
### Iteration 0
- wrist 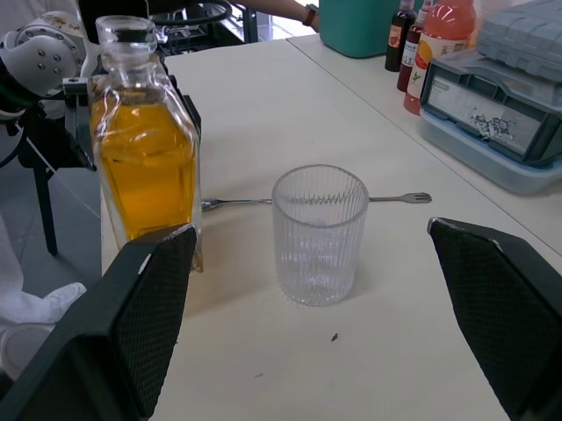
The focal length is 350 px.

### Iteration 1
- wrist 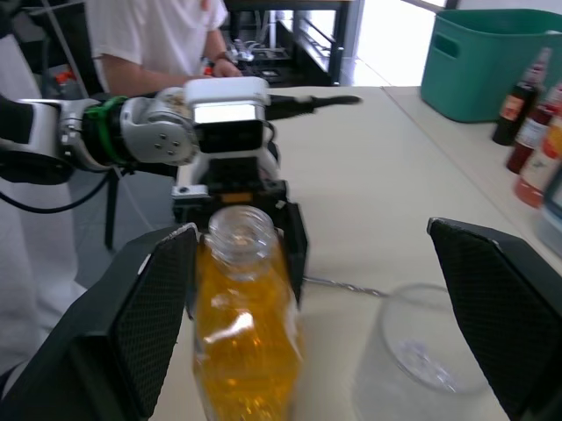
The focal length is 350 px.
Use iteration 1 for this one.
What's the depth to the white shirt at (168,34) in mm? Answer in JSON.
{"estimate_mm": 858}
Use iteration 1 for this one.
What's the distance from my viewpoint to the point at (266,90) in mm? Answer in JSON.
{"estimate_mm": 214}
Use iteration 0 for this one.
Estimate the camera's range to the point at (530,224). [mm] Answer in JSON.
{"estimate_mm": 340}
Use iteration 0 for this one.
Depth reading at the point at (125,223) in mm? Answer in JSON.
{"estimate_mm": 211}
